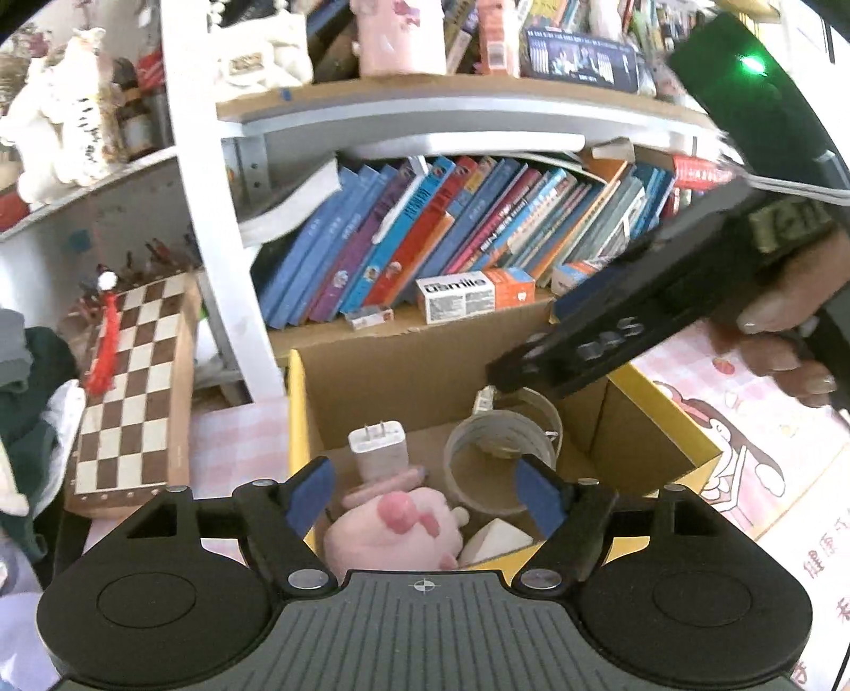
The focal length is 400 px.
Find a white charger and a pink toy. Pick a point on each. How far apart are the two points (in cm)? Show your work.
White charger: pixel (379, 447), depth ≈ 30.5 cm
Pink toy: pixel (399, 531), depth ≈ 19.7 cm
Difference in the image plane ≈ 3.3 cm
Depth difference = 30.5 - 19.7 = 10.8 cm
Distance = √(difference in the image plane² + depth difference²) = √(3.3² + 10.8²) = 11.3 cm
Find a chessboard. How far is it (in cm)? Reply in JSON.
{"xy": [131, 452], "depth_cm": 28.8}
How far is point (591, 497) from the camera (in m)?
0.09
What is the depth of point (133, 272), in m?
0.51
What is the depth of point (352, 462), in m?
0.36
